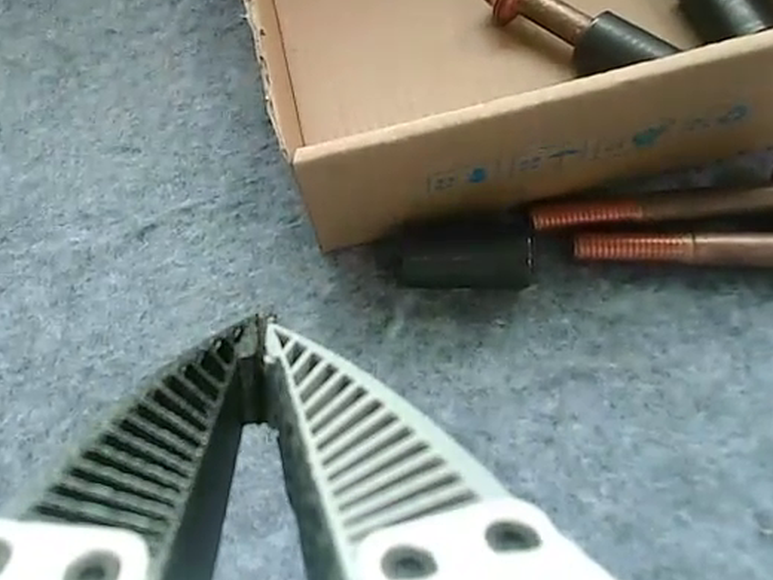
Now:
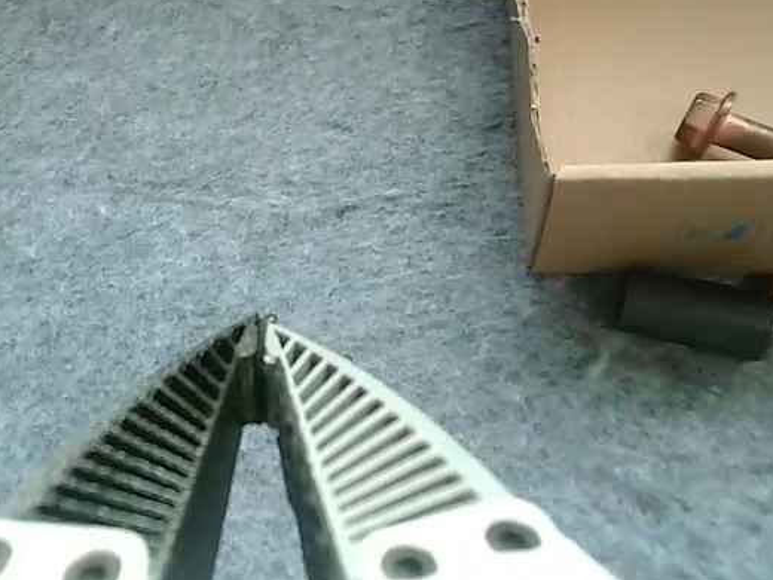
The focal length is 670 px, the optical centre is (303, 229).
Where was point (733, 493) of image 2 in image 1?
[527, 412]
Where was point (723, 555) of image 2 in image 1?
[525, 472]
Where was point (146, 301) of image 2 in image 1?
out of view
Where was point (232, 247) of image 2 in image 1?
[39, 294]
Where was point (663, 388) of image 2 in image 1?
[455, 333]
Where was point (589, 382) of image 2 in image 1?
[389, 344]
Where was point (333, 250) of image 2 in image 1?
[139, 274]
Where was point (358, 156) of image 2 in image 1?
[151, 175]
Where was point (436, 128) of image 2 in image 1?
[220, 132]
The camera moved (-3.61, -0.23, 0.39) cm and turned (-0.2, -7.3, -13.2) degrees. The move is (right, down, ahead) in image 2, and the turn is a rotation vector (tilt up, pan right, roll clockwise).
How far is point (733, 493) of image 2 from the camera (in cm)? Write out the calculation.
In image 1: (527, 412)
Lens distortion: small
Corrected for the turn = (527, 412) rotated by (0.2, 7.3, 13.2) degrees = (575, 477)
Shift in x = 575 − 733 = -158 px
Pixels from centre = 575 − 303 = 272 px
Depth = (focal length × move right − pixels from centre × move ahead) / shift = (670 × (-3.61) − 272 × 0.39) / (-158) = (-2418.7 − 106.08) / (-158) = -2524.78 / (-158) = 16.0 cm
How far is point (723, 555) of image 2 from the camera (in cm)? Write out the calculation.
In image 1: (525, 472)
Lens distortion: small
Corrected for the turn = (525, 472) rotated by (0.2, 7.3, 13.2) degrees = (558, 537)
Shift in x = 558 − 723 = -165 px
Pixels from centre = 558 − 303 = 255 px
Depth = (focal length × move right − pixels from centre × move ahead) / shift = (670 × (-3.61) − 255 × 0.39) / (-165) = (-2418.7 − 99.45) / (-165) = -2518.15 / (-165) = 15.3 cm
